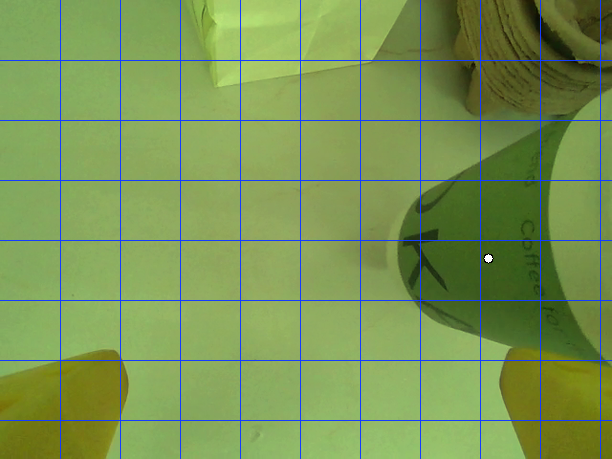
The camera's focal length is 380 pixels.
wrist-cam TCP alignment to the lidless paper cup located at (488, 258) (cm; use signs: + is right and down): [5, -1]
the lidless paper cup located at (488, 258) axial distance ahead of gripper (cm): 3
